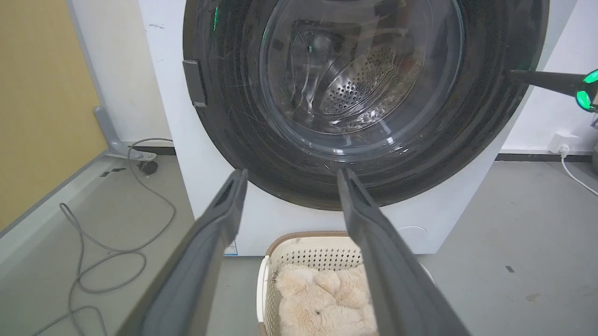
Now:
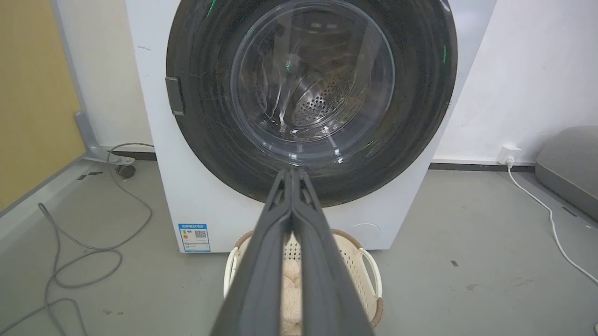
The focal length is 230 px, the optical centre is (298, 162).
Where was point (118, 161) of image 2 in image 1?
[140, 157]
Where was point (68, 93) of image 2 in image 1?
[87, 88]
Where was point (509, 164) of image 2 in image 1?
[563, 153]
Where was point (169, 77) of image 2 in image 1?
[187, 60]
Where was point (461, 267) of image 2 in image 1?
[518, 274]
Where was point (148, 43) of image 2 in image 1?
[160, 20]
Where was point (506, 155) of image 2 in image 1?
[560, 143]
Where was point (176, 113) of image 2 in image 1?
[197, 104]
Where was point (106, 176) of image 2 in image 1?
[128, 172]
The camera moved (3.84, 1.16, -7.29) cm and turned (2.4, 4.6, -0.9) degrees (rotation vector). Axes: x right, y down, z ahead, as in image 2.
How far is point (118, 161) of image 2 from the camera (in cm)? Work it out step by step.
In image 1: (140, 157)
Lens distortion: small
Corrected for the turn = (140, 157) rotated by (-2.4, -4.6, 0.9) degrees = (111, 164)
Parallax in x = 111 - 118 = -7 px, too small to triangulate
Depth by eye ~ 95.6 cm
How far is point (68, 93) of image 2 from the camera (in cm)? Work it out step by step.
In image 1: (87, 88)
Lens distortion: too large to triangulate
Depth by eye ~ 82.9 cm
